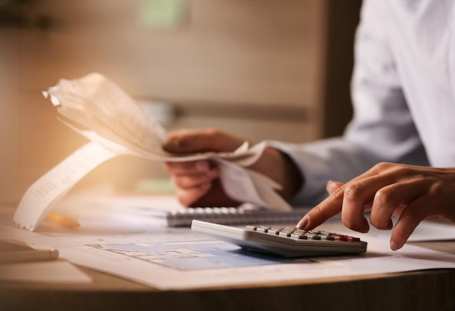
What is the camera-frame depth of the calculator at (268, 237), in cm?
94.5
